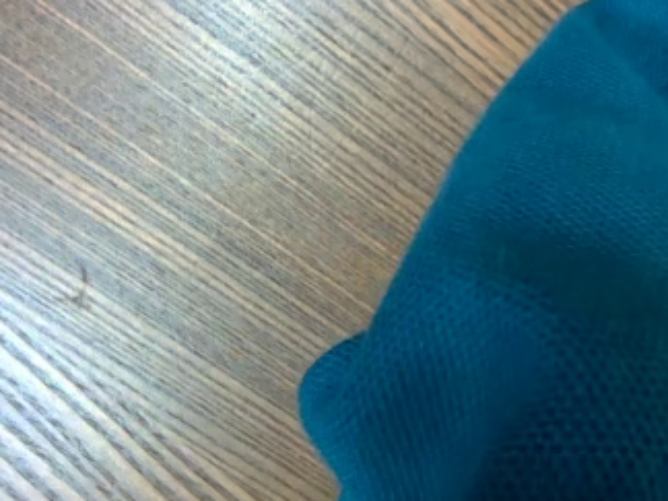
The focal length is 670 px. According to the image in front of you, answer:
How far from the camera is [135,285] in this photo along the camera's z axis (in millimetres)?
179

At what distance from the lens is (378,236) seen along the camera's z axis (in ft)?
0.556

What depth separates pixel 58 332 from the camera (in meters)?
0.183

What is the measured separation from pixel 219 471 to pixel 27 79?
0.110 m

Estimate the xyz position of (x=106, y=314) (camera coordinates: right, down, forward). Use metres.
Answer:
(-0.058, 0.017, 0.181)

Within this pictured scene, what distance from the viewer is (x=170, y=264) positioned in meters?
0.177

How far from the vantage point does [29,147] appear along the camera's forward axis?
7.09 inches

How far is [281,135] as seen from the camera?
0.171 meters

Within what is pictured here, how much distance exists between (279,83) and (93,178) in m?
0.053

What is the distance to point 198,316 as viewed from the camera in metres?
0.178

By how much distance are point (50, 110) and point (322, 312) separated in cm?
8.4

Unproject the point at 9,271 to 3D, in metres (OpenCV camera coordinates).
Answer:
(-0.082, 0.006, 0.184)

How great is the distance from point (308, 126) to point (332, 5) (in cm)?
2.9

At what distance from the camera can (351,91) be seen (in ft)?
0.550

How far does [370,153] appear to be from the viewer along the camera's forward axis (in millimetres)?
168

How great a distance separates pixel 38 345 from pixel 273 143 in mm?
82

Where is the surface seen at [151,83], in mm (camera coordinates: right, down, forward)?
(-44, -41, 174)

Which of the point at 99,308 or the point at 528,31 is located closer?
the point at 528,31

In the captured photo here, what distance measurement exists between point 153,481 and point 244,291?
58mm
